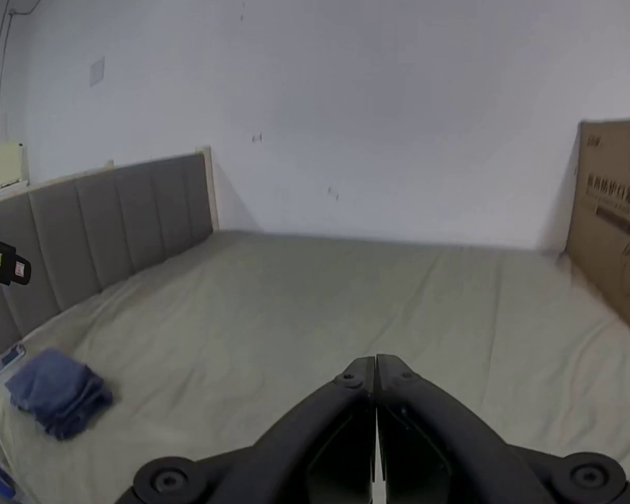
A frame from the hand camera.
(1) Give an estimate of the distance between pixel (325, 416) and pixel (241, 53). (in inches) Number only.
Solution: 53.8
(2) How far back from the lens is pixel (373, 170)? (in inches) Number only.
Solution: 40.8
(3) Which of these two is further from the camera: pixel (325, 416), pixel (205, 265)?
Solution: pixel (205, 265)
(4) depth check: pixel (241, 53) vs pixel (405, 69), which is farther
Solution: pixel (241, 53)
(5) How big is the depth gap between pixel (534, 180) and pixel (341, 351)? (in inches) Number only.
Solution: 10.6
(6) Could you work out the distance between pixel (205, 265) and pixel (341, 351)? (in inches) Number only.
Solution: 24.7
